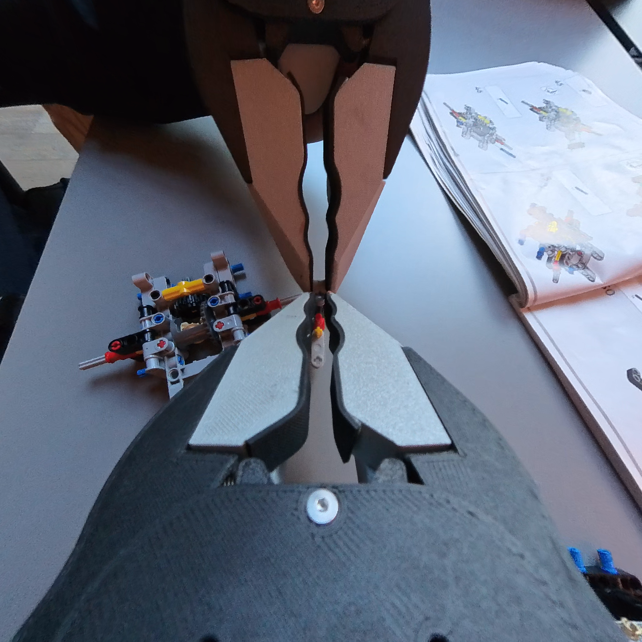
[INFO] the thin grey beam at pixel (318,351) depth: 16 cm
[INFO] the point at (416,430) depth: 7 cm
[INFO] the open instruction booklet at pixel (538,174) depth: 23 cm
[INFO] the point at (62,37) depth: 20 cm
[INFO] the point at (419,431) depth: 7 cm
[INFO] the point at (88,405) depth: 16 cm
